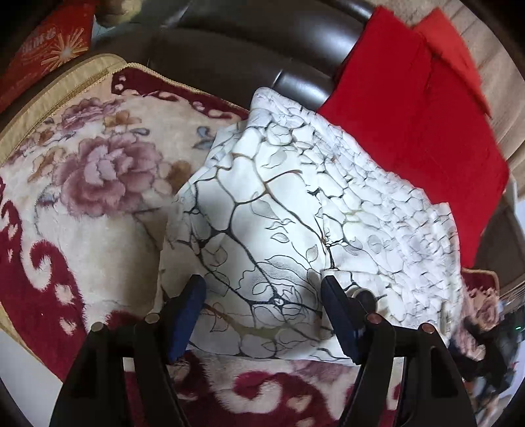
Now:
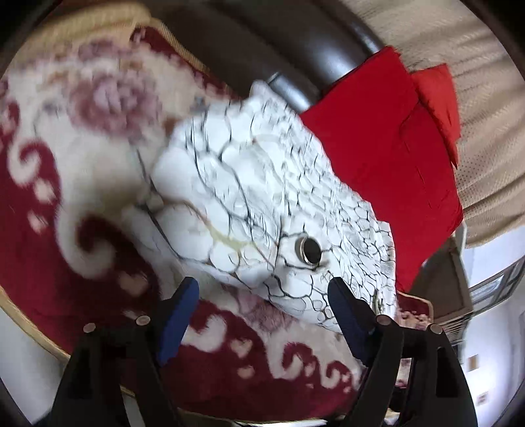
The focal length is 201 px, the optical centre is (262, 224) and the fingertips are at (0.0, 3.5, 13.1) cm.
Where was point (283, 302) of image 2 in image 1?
[338, 361]
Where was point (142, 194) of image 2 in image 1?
[159, 277]
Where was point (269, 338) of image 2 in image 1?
[328, 388]
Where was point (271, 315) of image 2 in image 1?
[329, 366]
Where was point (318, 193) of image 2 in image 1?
[367, 207]
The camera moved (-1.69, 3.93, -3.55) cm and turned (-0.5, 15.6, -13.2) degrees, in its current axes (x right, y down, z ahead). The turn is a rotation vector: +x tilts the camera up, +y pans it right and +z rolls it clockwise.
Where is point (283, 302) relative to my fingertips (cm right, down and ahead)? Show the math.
Same point in image 1: (338, 361)
Lens distortion: too large to triangulate
Depth by eye ≈ 17.3 cm
Right of the camera ≈ 1.9 cm
Down from the camera ≈ 7.1 cm
From the fingertips = (right, down, depth) - fingertips = (1.9, 7.1, 17.3) - (0.0, 3.5, 13.1) = (1.9, 3.6, 4.2) cm
Between the fingers? no
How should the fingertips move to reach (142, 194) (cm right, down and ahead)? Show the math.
Same point in image 1: (159, 277)
Lens distortion: significant, but it mostly cancels in the depth
Corrected for the turn = (159, 277) rotated by (0.5, -15.6, 13.2) degrees = (65, 249)
Shift in x = 65 - 142 = -77 px
Pixels from centre = 65 - 262 = -197 px
Depth = (focal length * move right - pixels from centre * move ahead) / shift = (201 * (-1.69) - (-197) * (-3.55)) / (-77) = (-339.69 - 699.35) / (-77) = -1039.04 / (-77) = 13.5 cm
Right of the camera ≈ -9.3 cm
Down from the camera ≈ -2.4 cm
From the fingertips = (right, down, depth) - fingertips = (-9.3, -2.4, 13.5) - (0.0, 3.5, 13.1) = (-9.3, -5.9, 0.4) cm
Between the fingers? no
